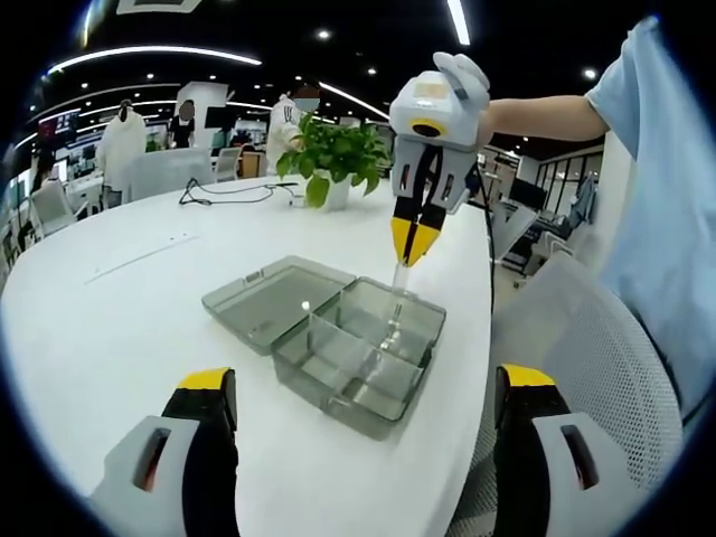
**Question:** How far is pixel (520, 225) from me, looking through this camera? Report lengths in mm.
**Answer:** Pixel (520, 225) sits 1168 mm from the camera.

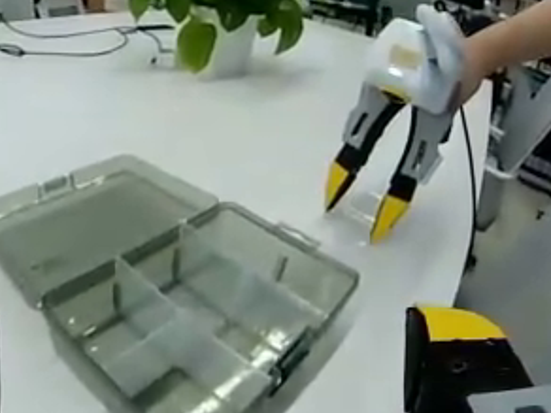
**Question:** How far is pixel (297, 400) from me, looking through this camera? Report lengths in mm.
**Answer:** Pixel (297, 400) sits 224 mm from the camera.

